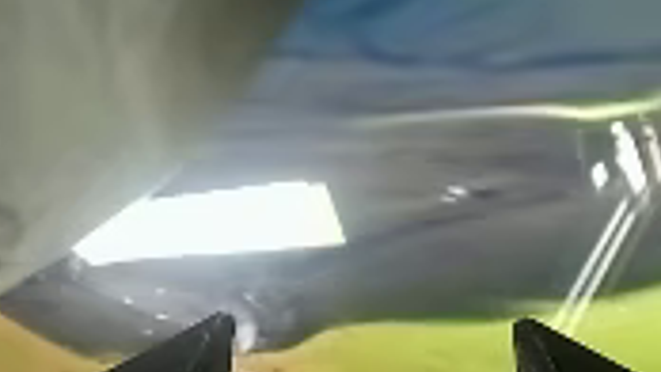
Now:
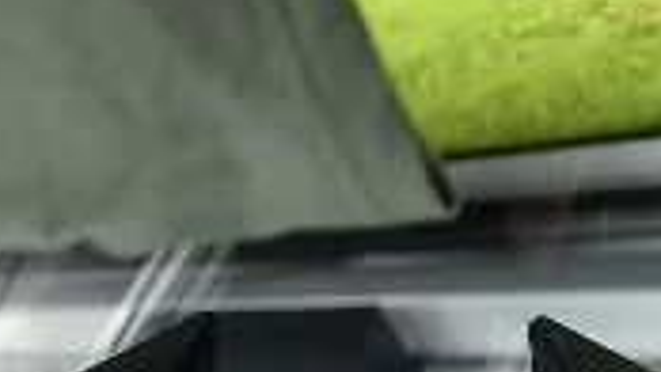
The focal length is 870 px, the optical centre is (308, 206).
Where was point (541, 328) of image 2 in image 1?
on the gripper
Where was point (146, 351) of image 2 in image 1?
on the gripper
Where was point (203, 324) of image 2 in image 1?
on the gripper
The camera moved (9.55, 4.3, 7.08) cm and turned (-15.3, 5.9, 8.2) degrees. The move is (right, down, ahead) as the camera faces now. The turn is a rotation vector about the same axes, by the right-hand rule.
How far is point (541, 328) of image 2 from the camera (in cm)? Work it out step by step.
Same point in image 1: it moves with the camera, so can't triangulate
Estimated depth ~ 15.8 cm
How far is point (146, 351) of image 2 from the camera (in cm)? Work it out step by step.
Same point in image 1: it moves with the camera, so can't triangulate
Estimated depth ~ 14.2 cm
